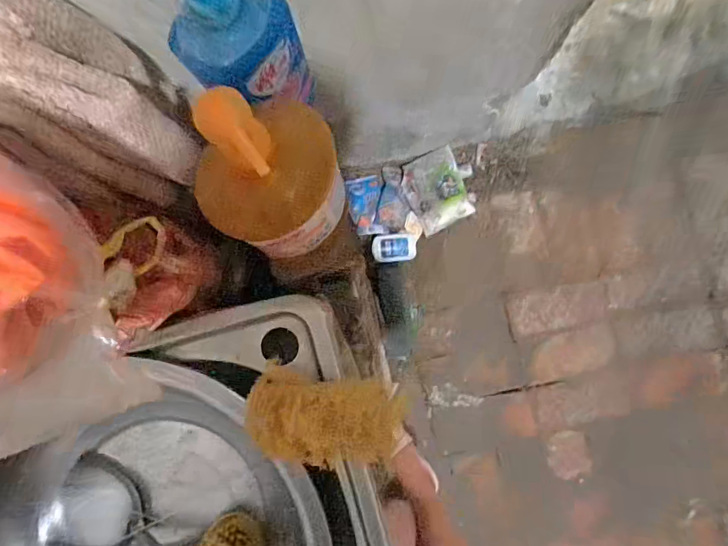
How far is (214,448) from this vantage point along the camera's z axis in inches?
18.30

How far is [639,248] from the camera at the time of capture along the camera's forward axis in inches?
42.43

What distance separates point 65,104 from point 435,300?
2.875 ft

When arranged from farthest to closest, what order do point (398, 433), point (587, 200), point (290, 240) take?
1. point (587, 200)
2. point (398, 433)
3. point (290, 240)

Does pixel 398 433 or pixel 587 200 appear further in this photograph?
pixel 587 200

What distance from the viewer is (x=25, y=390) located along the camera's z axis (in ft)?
0.595

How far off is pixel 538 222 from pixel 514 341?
29.3 centimetres

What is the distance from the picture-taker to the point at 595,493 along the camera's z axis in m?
1.042

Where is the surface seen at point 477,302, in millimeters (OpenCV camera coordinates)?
(273, 70, 1074)

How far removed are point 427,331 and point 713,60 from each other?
948mm

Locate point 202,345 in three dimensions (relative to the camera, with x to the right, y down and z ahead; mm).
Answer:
(-135, 61, 376)

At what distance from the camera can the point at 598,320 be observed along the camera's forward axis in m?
1.031

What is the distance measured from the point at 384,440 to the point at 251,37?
1.103 ft

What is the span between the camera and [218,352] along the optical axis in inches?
14.75

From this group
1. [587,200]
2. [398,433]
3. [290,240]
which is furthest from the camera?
[587,200]

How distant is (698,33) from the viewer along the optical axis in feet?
3.482

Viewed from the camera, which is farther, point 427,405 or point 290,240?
point 427,405

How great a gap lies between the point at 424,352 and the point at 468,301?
0.162 metres

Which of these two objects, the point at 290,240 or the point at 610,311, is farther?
the point at 610,311

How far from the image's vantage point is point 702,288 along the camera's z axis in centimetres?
107.2

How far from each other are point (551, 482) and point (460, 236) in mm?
609

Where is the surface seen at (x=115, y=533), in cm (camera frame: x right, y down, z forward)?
(-25.4, 26.6, 45.7)

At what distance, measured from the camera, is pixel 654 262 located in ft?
3.499
